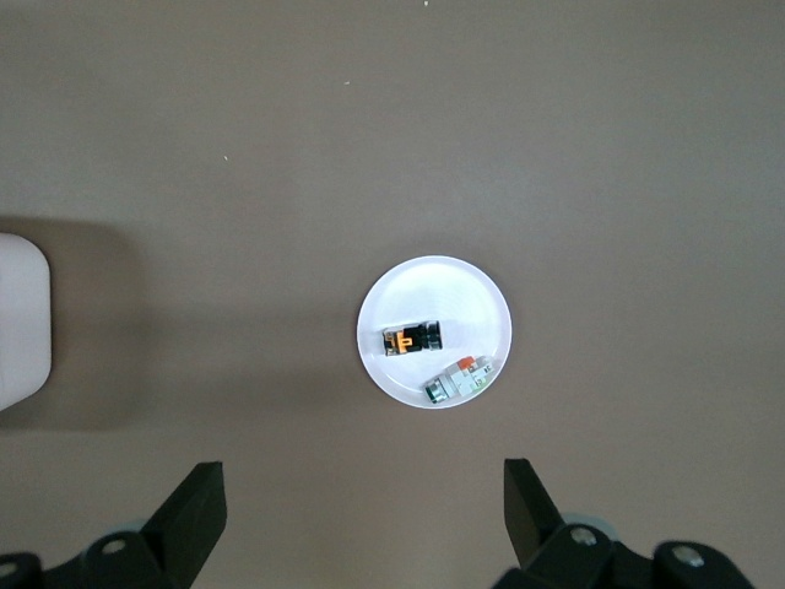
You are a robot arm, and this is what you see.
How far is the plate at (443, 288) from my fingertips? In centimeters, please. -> 42.2 cm
